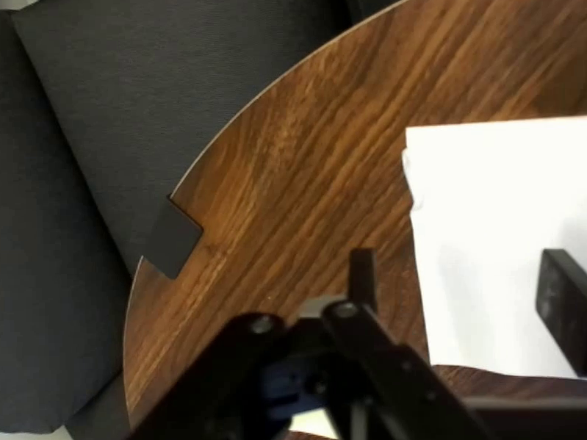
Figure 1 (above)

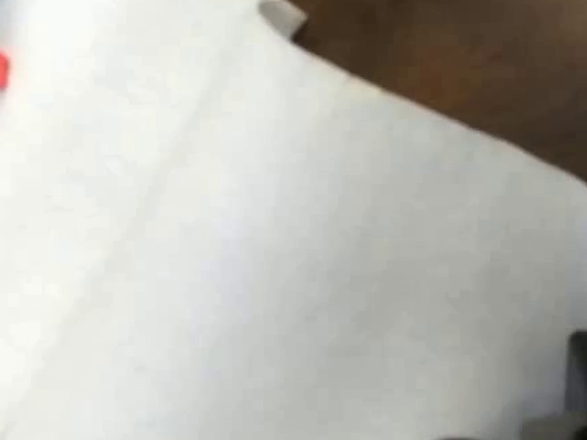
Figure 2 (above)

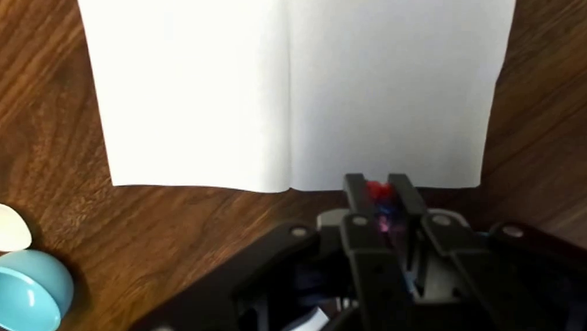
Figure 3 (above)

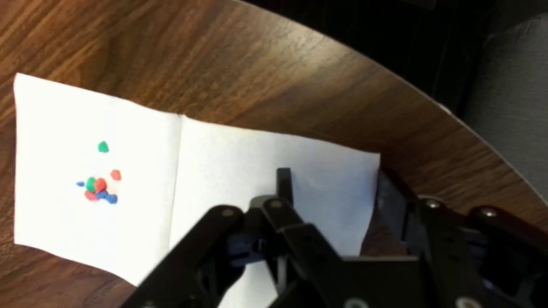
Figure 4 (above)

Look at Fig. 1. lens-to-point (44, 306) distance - 129.4 cm
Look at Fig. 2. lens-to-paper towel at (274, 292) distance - 18.1 cm
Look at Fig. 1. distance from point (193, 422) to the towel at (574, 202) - 16.7 cm
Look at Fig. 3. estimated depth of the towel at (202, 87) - 24.8 cm
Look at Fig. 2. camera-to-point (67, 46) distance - 19.5 cm
